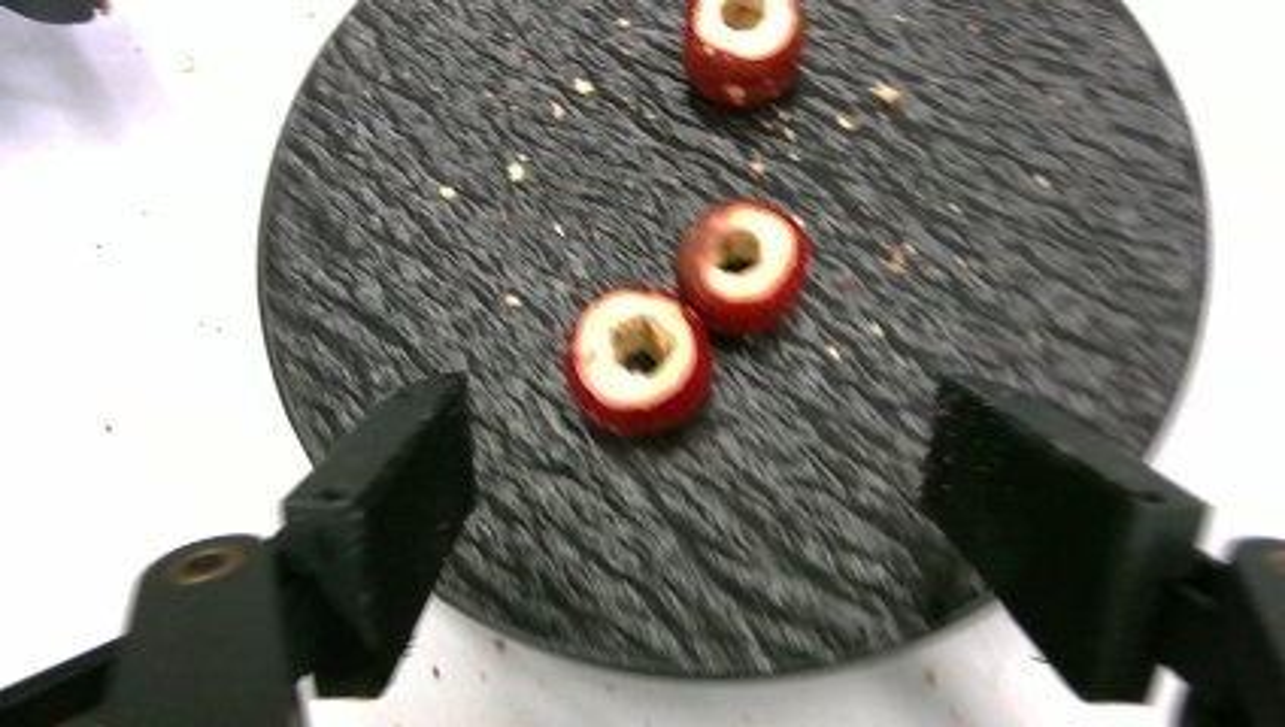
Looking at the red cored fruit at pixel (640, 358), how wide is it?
about 2.8 centimetres

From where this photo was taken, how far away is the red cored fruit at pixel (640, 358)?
about 13.6 centimetres

